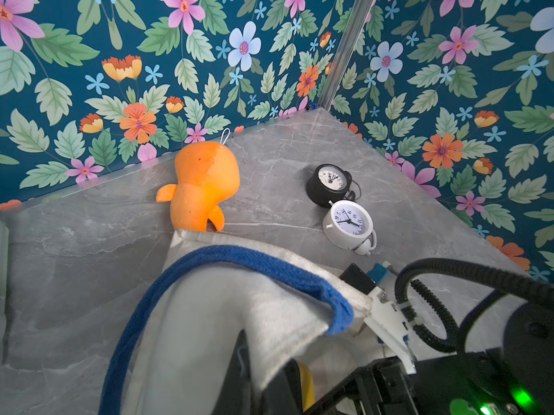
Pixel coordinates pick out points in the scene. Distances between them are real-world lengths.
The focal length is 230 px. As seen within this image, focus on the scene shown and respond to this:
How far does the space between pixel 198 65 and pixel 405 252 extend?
55.0cm

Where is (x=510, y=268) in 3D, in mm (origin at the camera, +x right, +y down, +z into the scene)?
(507, 125, 545)

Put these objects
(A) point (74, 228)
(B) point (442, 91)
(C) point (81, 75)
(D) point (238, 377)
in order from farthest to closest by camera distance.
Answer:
(B) point (442, 91) → (A) point (74, 228) → (C) point (81, 75) → (D) point (238, 377)

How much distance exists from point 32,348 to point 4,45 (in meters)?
0.37

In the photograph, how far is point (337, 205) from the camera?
47.1 centimetres

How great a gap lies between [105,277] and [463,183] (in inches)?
30.95

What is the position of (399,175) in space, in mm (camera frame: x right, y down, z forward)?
(328, -80, 655)

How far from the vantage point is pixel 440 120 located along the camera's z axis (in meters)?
0.59

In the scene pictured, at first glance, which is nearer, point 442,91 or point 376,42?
point 442,91

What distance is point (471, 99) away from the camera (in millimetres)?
534

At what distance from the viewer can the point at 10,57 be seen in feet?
0.91

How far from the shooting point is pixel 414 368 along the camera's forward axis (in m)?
0.19

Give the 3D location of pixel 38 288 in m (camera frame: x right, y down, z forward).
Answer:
(-0.351, 0.111, 0.312)

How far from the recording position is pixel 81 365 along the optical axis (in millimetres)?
278

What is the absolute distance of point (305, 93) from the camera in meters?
0.71

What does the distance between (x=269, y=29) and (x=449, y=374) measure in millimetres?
580

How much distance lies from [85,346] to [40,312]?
82 millimetres

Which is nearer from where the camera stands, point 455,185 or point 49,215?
point 49,215

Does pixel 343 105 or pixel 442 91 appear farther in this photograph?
pixel 343 105

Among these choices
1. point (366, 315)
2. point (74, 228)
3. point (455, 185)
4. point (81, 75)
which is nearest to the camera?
point (366, 315)

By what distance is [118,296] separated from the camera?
0.33m

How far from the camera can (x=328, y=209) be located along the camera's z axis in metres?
0.53

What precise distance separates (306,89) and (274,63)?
0.17 m
